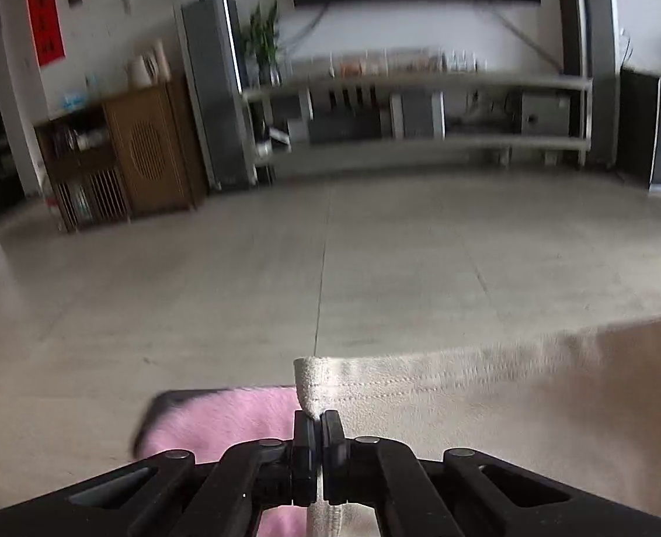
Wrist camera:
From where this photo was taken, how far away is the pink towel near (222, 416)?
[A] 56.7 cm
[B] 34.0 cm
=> B
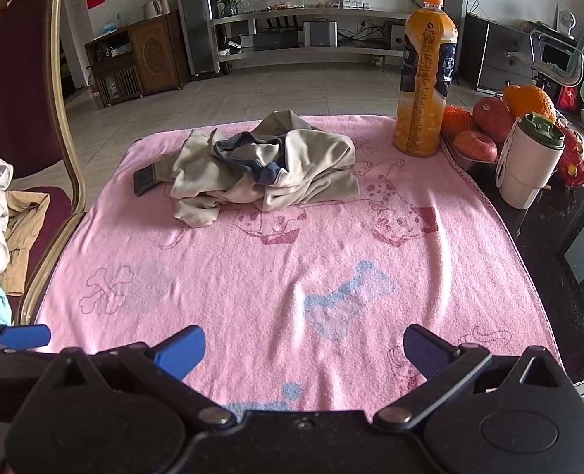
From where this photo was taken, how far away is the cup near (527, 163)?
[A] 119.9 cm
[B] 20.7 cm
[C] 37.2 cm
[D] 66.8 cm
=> C
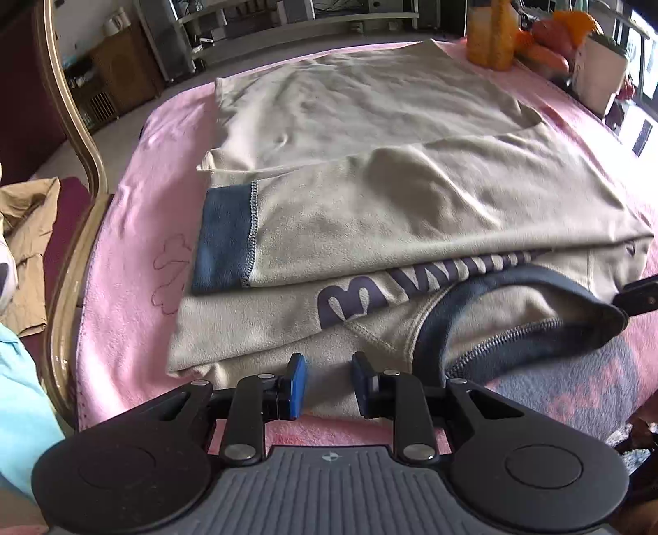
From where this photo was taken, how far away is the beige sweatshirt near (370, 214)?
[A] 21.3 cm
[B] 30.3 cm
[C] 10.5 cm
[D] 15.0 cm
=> A
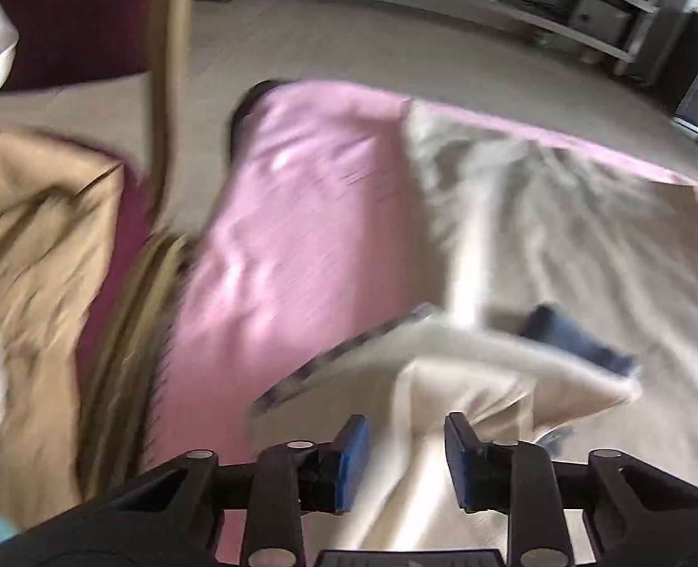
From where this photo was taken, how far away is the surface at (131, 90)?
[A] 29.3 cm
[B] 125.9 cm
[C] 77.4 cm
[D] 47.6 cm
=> B
